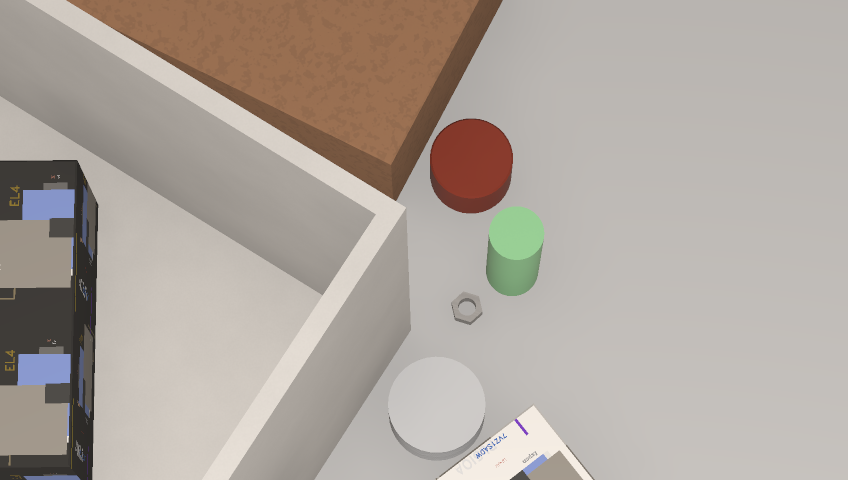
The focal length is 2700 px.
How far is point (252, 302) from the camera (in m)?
1.240
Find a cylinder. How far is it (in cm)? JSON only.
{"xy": [436, 408], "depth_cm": 120.8}
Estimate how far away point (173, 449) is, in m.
1.223
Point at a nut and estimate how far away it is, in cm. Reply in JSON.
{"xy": [471, 299], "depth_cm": 123.6}
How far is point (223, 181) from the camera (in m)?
1.138
